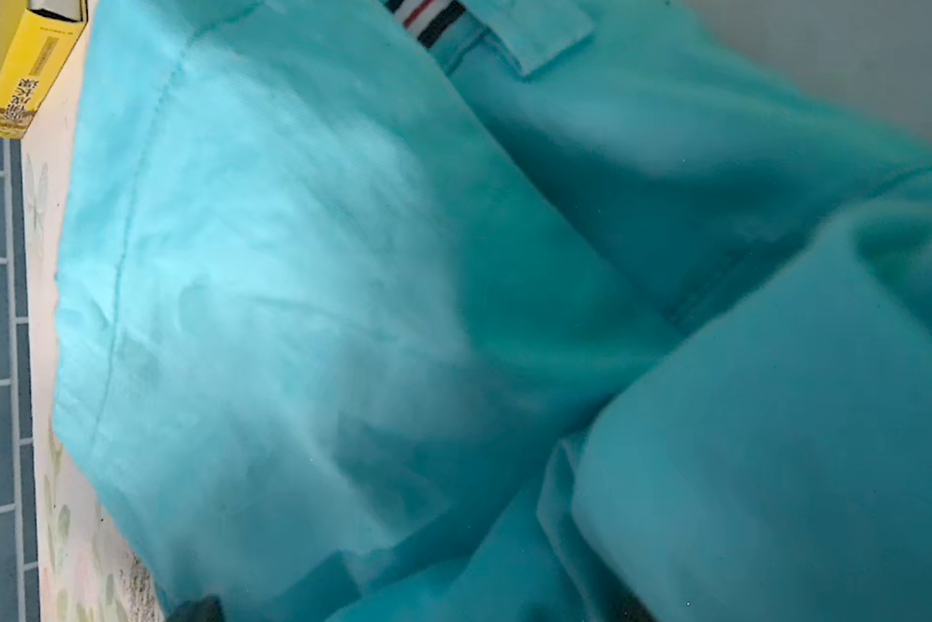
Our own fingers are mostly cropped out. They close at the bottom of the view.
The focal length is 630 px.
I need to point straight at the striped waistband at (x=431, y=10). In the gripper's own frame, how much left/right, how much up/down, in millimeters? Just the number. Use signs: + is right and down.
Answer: (5, -73)
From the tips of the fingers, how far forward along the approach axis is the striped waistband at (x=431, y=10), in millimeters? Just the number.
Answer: 65
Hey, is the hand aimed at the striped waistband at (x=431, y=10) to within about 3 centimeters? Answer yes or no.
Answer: no
